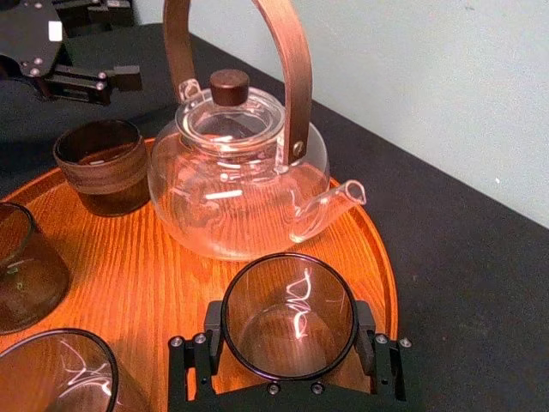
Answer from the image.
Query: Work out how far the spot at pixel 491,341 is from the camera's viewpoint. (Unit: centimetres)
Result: about 22.1 centimetres
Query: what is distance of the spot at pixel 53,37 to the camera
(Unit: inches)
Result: about 10.1 inches
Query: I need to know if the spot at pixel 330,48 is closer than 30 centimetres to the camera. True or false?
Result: false
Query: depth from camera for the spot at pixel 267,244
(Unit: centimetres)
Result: about 24.1 centimetres
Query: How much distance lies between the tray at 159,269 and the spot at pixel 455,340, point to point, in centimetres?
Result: about 21.7 centimetres
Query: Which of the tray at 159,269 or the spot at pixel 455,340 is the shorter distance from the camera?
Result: the spot at pixel 455,340
